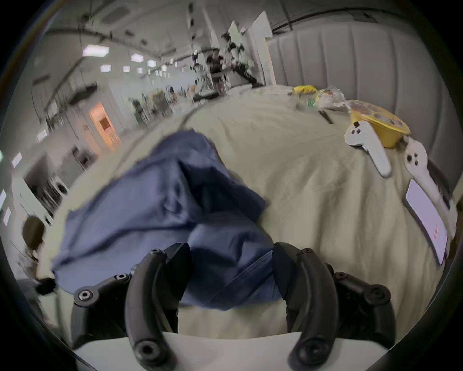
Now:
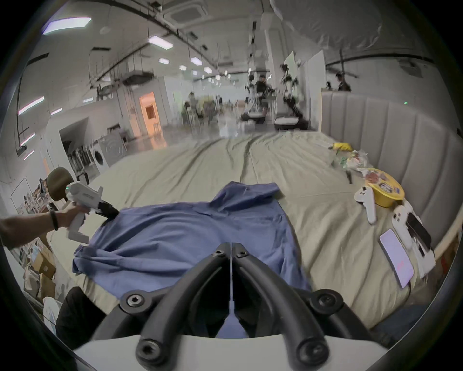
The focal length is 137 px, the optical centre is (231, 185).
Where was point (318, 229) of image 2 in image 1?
[302, 213]
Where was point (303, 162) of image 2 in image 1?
[256, 113]
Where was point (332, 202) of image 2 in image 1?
[314, 154]
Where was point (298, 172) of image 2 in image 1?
[249, 125]
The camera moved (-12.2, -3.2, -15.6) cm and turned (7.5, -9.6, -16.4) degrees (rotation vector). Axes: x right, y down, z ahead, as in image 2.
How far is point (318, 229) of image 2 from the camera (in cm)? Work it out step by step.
In image 1: (302, 213)
Lens distortion: too large to triangulate
Estimated depth ≈ 27.2 cm
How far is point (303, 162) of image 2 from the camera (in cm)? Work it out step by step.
In image 1: (256, 113)
Lens distortion: too large to triangulate
Estimated depth ≈ 54.1 cm
